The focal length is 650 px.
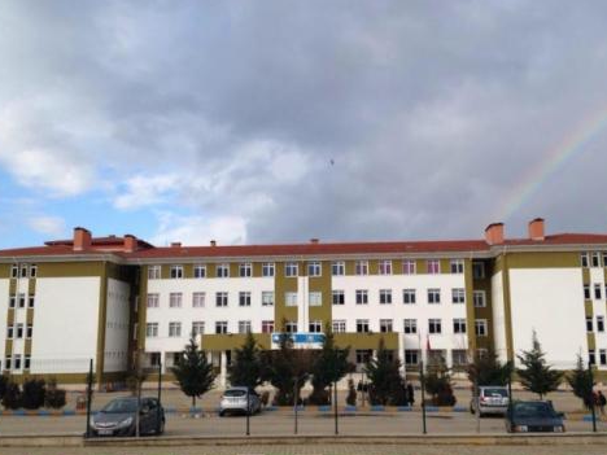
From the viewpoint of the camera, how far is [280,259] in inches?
2377

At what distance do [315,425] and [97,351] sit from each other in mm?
36441

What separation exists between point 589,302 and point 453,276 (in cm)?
1154

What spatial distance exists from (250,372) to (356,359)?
1803 cm

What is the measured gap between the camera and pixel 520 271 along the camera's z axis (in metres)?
55.7

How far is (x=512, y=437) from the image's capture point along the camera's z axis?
18880 millimetres

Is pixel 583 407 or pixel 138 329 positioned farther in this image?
pixel 138 329

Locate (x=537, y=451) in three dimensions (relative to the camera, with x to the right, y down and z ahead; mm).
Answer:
(6372, 6112, 17520)

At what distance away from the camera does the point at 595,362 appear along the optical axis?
53.9 metres

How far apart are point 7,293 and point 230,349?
2090 centimetres

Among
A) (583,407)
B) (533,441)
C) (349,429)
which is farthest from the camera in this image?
(583,407)

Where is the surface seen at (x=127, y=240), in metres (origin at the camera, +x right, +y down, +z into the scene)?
(-17.62, 1.33, 65.38)

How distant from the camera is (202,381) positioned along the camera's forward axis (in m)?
37.6

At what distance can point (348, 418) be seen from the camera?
30.4m

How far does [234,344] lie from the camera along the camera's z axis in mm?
57557

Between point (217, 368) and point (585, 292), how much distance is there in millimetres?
31686

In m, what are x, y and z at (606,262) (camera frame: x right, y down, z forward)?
(25.98, 3.02, 55.58)

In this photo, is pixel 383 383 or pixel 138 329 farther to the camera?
pixel 138 329

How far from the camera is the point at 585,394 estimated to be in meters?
31.5

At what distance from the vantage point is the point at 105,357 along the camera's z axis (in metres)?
58.0

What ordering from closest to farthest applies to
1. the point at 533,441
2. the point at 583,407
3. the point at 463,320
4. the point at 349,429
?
the point at 533,441 < the point at 349,429 < the point at 583,407 < the point at 463,320

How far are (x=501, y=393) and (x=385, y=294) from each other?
28288mm
